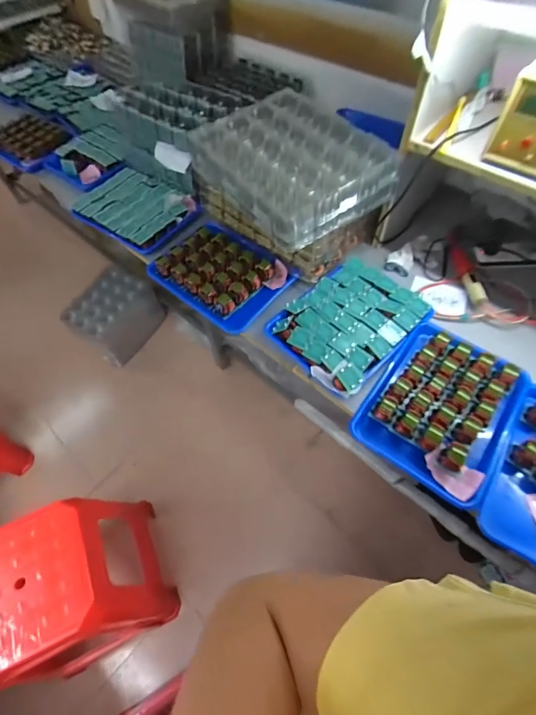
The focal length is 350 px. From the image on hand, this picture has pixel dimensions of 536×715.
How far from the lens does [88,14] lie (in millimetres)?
1910

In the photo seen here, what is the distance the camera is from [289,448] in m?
1.47

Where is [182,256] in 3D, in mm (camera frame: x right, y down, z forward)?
(-222, -263, 923)

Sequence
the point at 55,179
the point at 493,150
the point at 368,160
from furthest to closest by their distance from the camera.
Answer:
the point at 55,179
the point at 368,160
the point at 493,150

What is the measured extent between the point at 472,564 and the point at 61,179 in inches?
75.40

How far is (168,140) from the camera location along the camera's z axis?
1000 millimetres

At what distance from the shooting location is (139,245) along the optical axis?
96.6 centimetres

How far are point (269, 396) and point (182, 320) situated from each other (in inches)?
22.67

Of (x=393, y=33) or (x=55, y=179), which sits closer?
(x=393, y=33)

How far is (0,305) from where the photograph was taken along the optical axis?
5.493 feet

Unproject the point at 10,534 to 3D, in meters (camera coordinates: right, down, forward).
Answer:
(-0.611, 0.419, 0.840)

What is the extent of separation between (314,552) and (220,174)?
126.0 centimetres

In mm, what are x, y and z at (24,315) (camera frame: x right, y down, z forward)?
(-1147, -196, 1670)

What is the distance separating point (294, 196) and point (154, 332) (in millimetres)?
1192

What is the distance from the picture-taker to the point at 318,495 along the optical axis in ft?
4.40

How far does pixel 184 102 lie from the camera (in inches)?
42.77

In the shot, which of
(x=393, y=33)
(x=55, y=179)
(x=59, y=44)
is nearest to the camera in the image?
(x=393, y=33)

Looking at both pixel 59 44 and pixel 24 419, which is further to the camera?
pixel 59 44

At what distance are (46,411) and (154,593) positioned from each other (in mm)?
1013

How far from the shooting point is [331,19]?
3.707 feet

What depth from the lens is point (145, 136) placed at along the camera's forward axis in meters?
1.05

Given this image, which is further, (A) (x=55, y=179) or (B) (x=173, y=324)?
(B) (x=173, y=324)

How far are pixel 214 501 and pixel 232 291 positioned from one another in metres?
1.03
